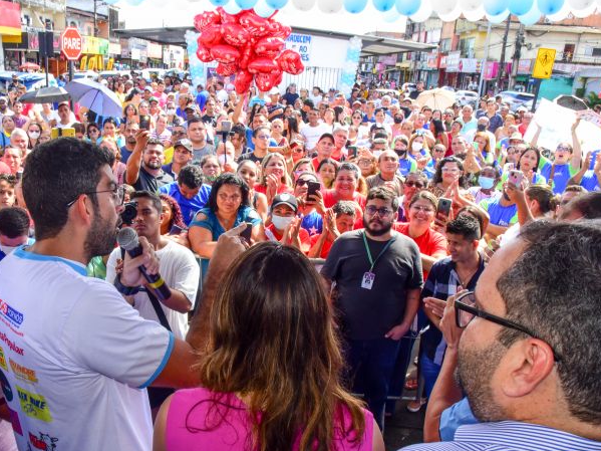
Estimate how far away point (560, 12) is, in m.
7.391
